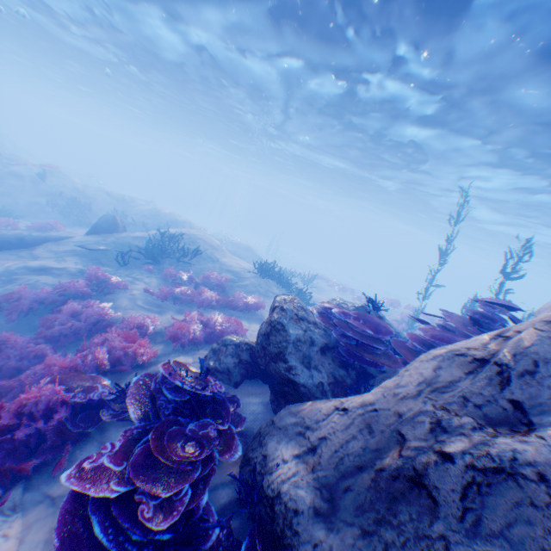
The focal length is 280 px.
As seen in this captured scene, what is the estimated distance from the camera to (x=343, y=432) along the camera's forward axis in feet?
10.4

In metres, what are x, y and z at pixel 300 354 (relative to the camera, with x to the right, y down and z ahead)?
(0.43, 1.33, 4.64)

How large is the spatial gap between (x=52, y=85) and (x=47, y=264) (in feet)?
150

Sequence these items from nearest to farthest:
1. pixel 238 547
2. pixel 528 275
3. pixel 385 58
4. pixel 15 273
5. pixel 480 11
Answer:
pixel 238 547 → pixel 480 11 → pixel 15 273 → pixel 385 58 → pixel 528 275

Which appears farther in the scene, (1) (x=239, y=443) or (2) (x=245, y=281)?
(2) (x=245, y=281)

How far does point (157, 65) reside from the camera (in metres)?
19.2

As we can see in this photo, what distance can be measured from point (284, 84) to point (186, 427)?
1781 centimetres

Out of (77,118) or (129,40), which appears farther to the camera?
(77,118)

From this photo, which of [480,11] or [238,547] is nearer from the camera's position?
[238,547]

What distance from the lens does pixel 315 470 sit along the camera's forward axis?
3.06m

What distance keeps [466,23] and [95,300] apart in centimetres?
1391

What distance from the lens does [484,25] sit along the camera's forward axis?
8.12m

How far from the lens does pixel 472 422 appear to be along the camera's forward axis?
2643 mm

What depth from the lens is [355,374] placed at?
16.6 feet

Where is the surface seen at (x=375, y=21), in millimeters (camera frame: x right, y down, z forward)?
(3405, -8606, 9352)

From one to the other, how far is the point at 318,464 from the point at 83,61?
113 ft

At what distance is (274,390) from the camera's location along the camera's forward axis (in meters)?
4.96

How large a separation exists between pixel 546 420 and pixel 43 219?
2538 cm

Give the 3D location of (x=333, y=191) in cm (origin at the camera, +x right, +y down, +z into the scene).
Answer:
(906, -1309, 4297)

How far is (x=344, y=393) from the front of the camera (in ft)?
15.9

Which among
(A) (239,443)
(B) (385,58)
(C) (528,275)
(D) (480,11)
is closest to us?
(A) (239,443)

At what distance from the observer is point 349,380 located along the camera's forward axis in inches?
194

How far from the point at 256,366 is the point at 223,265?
919 cm
